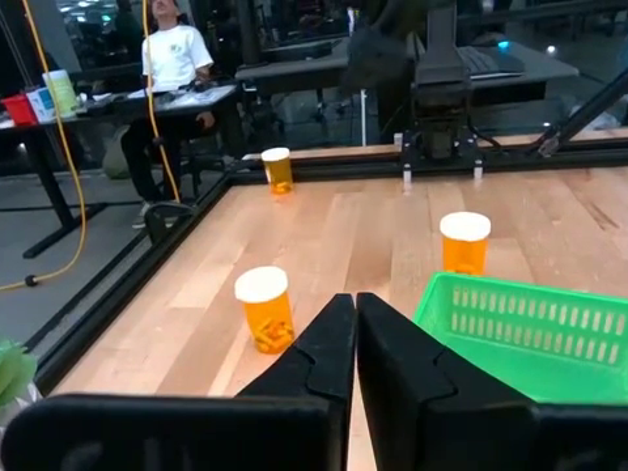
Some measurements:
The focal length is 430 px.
[request] What's the straight distance from point <230, 322> over to point <7, 138>?
A: 93.5 inches
B: 63.4 inches
C: 138.0 inches
D: 43.0 inches
[reply] A
[request] Taking depth into account, what's the distance between point <16, 169> and point <219, 264>?
A: 239.6 inches
B: 116.6 inches
C: 167.2 inches
[reply] C
[request] Report the depth value at point <264, 255>.
A: 2.6 inches
B: 20.7 inches
C: 10.4 inches
D: 5.2 inches
[reply] B
[request] Depth to point <16, 169>, please.
A: 149.6 inches
B: 75.4 inches
[reply] A
[request] Compute the depth of point <7, 138> in camera coordinates.
A: 195.3 inches
B: 84.6 inches
C: 128.6 inches
[reply] B
[request] From where this photo was taken, how far away is point <558, 226>?
A: 19.7 inches
B: 38.3 inches
C: 74.5 inches
[reply] A
[request] Kindly provide the distance between point <558, 226> and point <264, 255>.
A: 13.8 inches
B: 21.8 inches
C: 8.7 inches
D: 34.6 inches
[reply] A
